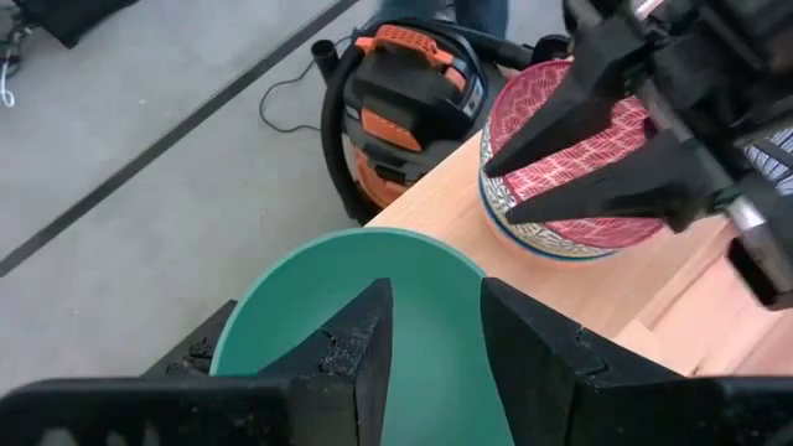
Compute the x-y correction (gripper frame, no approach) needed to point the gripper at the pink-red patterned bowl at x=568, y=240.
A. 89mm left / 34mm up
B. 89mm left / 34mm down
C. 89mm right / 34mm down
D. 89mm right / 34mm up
C
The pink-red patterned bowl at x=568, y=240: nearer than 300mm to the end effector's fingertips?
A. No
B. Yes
B
